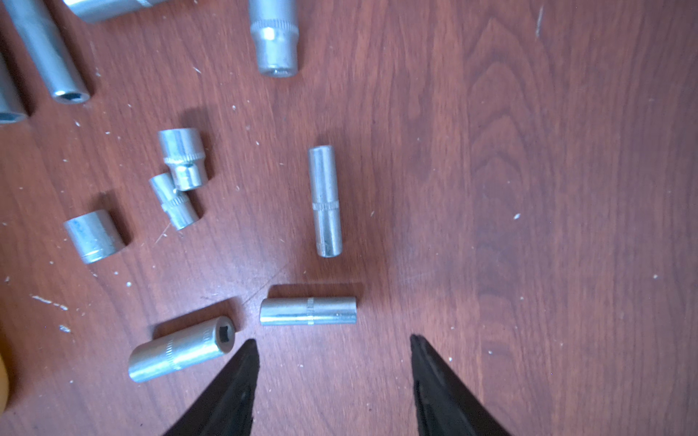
Along the line the hand is pointing, how far ahead of the fingertips does the slim steel socket at (204,341) lie (millimeters)? Answer: 13 mm.
What's the left-right and up-down distance between where the gripper is pointing and the thicker socket at (91,229) (millimeters)? Answer: Left: 109 mm; up: 35 mm.
Quick one: lateral offset from the jaws to the slim steel socket at (204,341) (millimeters)? Answer: Left: 63 mm.
